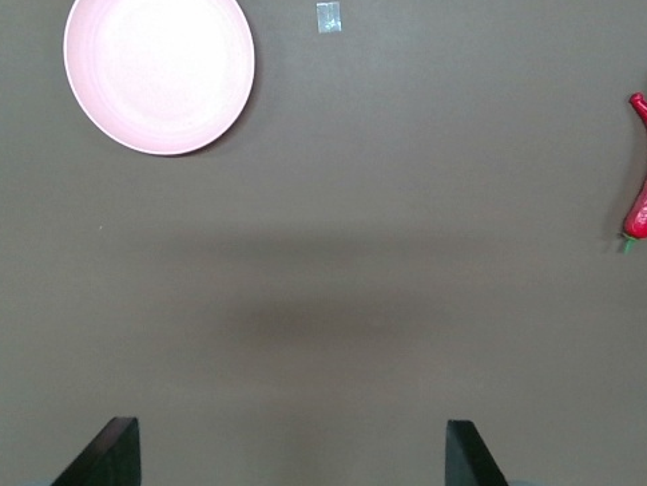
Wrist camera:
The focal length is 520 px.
Quick one: pixel (306, 50) or pixel (201, 388), which is farther out from the camera?
A. pixel (306, 50)
B. pixel (201, 388)
B.

Quick one: pixel (624, 169) or pixel (405, 467), which is farther out from the camera?
A. pixel (405, 467)
B. pixel (624, 169)
A.

What's the depth to pixel (623, 220)?
A. 12.7in
B. 7.0in
C. 23.2in
D. 42.4in
C.

What's the distance between pixel (201, 388) and pixel (306, 50)?
A. 16.5in
B. 30.1in
A.

Can you measure pixel (174, 324) to pixel (405, 467)?
A. 13.6in
B. 7.6in
A.

Depth of pixel (465, 303) from the viewer?
A. 24.1in
B. 13.0in
A.

Give me the depth of pixel (174, 324).
A. 16.9in
B. 24.6in
B.

